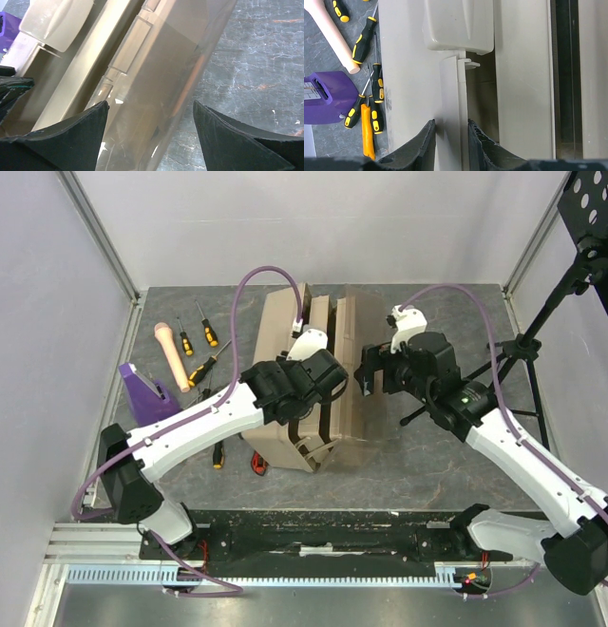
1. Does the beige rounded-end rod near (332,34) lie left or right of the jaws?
left
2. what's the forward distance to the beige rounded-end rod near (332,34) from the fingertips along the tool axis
29.5 centimeters
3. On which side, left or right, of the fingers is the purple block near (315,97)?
left
